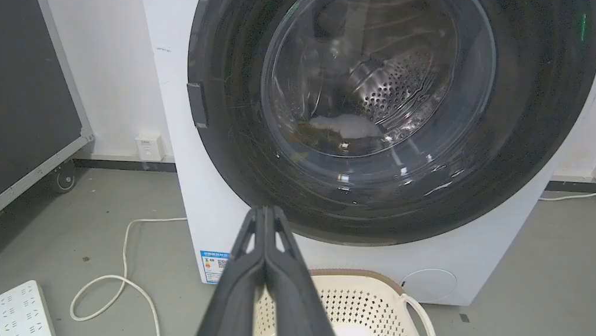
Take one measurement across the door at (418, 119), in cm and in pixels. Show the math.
Actual size ≈ 48.9 cm
Endpoints: (193, 119), (576, 119)
Size in pixels = 576 − 193 = 383 px
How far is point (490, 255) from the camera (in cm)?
53.6
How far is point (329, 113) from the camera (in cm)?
45.9
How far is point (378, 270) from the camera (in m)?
0.596
